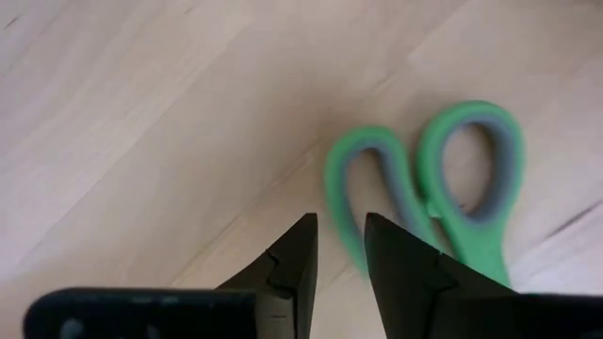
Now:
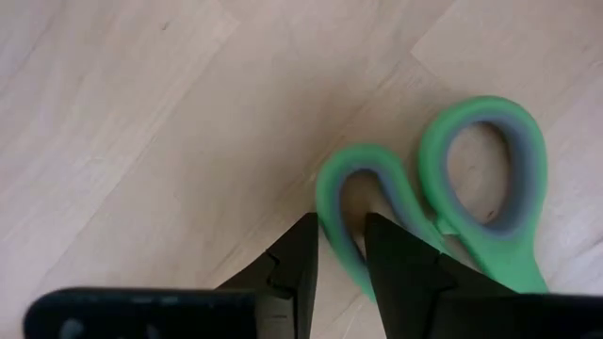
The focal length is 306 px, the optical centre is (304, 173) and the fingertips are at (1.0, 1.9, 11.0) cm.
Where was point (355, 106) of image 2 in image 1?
[356, 100]
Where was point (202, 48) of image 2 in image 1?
[209, 46]
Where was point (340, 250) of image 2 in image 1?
[335, 224]
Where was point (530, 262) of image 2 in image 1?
[498, 246]
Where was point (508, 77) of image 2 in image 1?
[493, 84]
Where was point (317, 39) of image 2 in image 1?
[325, 40]
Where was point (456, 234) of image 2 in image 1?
[440, 217]
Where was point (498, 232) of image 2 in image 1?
[477, 220]
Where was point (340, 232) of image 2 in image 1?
[341, 206]
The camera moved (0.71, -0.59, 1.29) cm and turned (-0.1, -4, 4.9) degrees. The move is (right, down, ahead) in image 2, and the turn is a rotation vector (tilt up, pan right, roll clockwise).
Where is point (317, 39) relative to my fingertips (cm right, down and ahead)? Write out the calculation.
In image 1: (325, 40)
Lens distortion: small
Corrected for the turn = (325, 40) rotated by (0.1, 4, -4.9) degrees = (335, 36)
Parallax in x = 335 - 317 = 18 px
Pixels from centre = 335 - 304 = 31 px
Depth = (focal length * move right - pixels from centre * move ahead) / parallax = (306 * 0.71 - 31 * 1.29) / 18 = (217.26 - 39.99) / 18 = 177.27 / 18 = 9.8 cm
Right of the camera = (x - centre x) * depth / focal length = (317 - 304) * 9.8 / 306 = 0.4 cm
Down from the camera = (y - centre y) * depth / focal length = (39 - 173) * 9.8 / 306 = -4.3 cm
Offset = (right, down, depth) - fingertips = (0.4, -4.3, 9.8) - (1.0, 1.9, 11.0) = (-0.6, -6.2, -1.2) cm
Between the fingers? no
